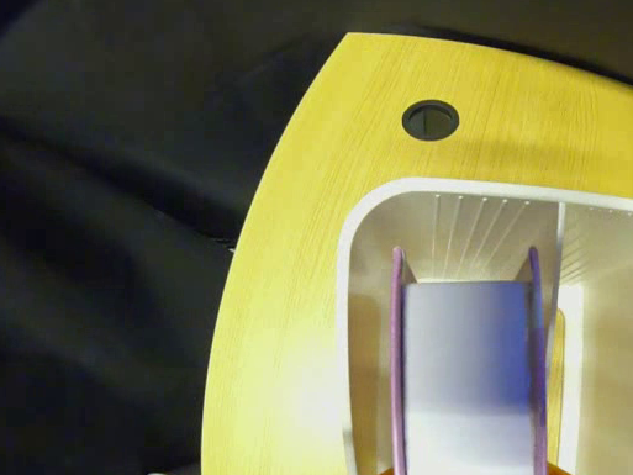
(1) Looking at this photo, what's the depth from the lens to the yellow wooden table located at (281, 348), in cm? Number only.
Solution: 32.5
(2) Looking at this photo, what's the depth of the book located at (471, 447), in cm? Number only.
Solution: 8.0
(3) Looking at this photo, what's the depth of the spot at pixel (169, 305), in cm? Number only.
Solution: 64.9
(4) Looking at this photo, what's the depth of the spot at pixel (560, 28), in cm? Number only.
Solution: 25.5
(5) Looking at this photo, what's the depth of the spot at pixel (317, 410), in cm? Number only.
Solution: 30.3
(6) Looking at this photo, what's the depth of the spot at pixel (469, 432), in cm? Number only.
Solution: 8.2
